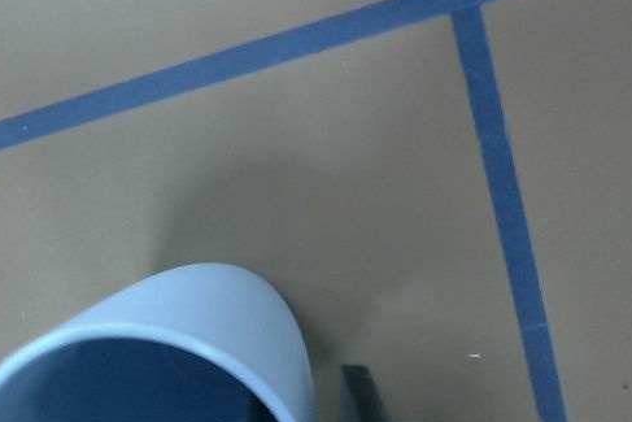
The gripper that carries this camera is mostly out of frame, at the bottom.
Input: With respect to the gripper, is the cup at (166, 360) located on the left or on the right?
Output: left
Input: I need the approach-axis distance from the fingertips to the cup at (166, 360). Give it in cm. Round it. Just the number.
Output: 6
